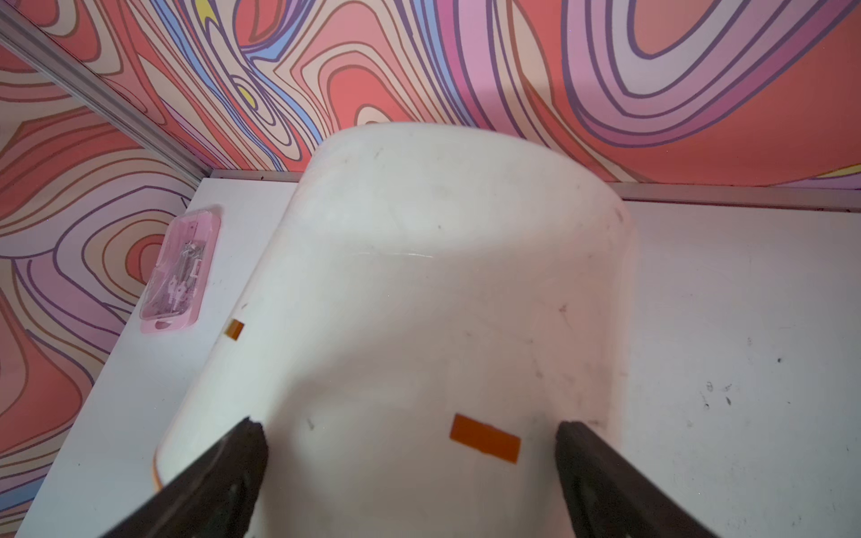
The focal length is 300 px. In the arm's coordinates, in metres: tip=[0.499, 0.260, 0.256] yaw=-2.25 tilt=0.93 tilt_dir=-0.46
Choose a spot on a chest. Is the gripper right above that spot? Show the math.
Chest: at (443, 279)
Going straight down, the gripper lands at: (417, 440)
Error right in the picture ≈ 0.010 m
Error up in the picture ≈ 0.050 m
Picture right, in the arm's axes = (cos(yaw), sin(yaw)) = (cos(-2.25), sin(-2.25)) = (-0.628, -0.778)
Picture up, in the arm's axes = (-sin(yaw), cos(yaw)) = (0.778, -0.628)
Move = error right × picture right + error up × picture up = 0.010 × (-0.628, -0.778) + 0.050 × (0.778, -0.628) = (0.033, -0.039) m
Goal = tip + move = (0.499, 0.260) + (0.033, -0.039) = (0.532, 0.221) m
Length of the move = √(0.033² + (-0.039)²) = 0.051 m
Lined up (within 0.02 m)? 0.051 ≥ 0.02, so no
